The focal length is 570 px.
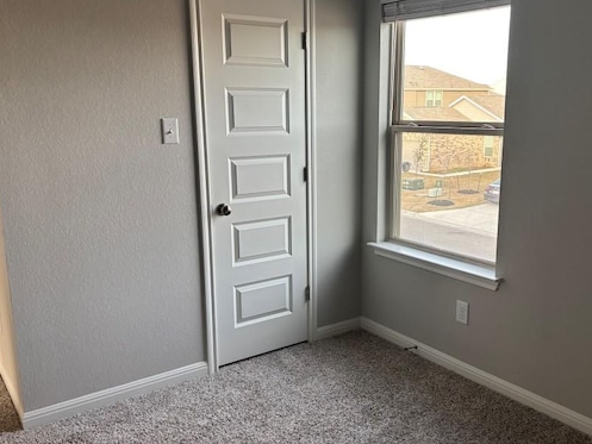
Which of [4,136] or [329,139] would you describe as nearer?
[4,136]

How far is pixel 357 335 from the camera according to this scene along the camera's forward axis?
11.5 ft

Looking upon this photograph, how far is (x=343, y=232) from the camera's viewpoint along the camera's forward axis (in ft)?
11.4

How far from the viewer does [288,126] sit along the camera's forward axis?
3.12 m

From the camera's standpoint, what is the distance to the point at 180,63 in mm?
2731

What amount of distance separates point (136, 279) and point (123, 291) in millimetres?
80

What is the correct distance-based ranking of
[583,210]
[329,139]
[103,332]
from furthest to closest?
[329,139] > [103,332] > [583,210]

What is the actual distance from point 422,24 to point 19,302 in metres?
2.39

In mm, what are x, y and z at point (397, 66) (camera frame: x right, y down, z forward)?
(576, -885, 3224)

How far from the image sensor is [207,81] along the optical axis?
281cm

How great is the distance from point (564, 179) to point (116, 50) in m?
2.01

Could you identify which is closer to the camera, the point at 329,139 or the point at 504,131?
the point at 504,131

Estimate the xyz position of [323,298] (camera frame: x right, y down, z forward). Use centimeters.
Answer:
(17, 46, 345)

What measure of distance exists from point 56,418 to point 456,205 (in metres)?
2.19

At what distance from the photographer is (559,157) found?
2.36 meters

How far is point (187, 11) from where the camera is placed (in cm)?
271

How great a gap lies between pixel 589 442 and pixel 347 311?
158cm

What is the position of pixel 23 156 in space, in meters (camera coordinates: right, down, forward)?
(-1.12, -0.27, 2.43)

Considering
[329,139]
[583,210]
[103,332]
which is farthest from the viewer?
[329,139]

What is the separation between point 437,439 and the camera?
2.38 metres

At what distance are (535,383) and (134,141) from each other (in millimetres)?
2171

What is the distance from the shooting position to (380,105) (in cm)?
325

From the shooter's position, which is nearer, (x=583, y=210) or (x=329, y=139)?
(x=583, y=210)
